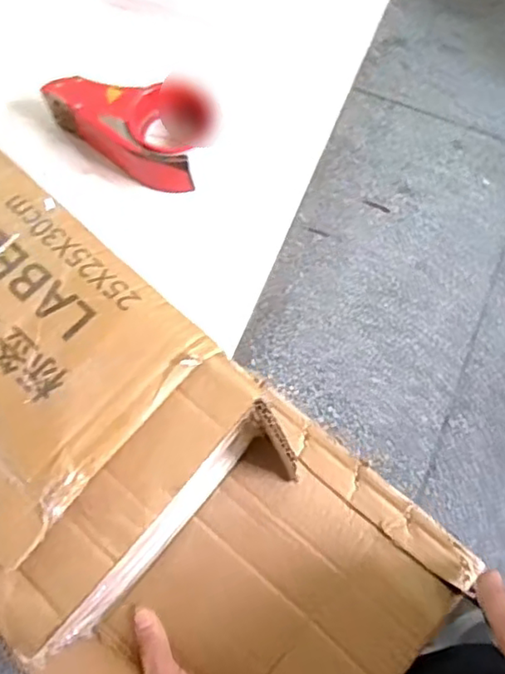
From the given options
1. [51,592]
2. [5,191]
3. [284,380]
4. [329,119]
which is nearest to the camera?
[51,592]

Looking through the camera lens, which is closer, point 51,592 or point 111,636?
point 51,592

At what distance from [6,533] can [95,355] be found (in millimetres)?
123

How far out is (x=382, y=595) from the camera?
1.591 feet

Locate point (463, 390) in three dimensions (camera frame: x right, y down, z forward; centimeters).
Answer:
(46.9, 12.0, 134.1)

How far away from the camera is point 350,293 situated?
4.671 feet

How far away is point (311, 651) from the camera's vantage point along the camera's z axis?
19.00 inches

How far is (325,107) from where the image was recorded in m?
0.652

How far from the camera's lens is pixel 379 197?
1.485 m

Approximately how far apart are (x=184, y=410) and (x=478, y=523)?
1.045 metres

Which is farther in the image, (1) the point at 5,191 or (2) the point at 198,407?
(1) the point at 5,191

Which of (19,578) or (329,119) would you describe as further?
(329,119)

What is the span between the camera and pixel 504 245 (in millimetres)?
1419

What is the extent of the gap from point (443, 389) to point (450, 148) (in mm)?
599

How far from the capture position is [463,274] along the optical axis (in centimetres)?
141.5

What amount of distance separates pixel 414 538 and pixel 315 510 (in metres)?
0.085

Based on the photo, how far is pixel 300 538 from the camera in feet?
1.687

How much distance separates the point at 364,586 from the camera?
0.492 meters

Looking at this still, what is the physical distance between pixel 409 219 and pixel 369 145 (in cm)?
21.8

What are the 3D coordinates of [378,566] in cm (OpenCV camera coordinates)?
(10.4, 18.8, 49.5)

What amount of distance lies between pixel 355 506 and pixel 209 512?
0.125 meters

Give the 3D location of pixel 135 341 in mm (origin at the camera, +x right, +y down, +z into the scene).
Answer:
(-77, 4, 421)

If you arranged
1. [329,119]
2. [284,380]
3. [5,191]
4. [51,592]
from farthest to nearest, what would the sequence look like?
[284,380] > [329,119] > [5,191] > [51,592]
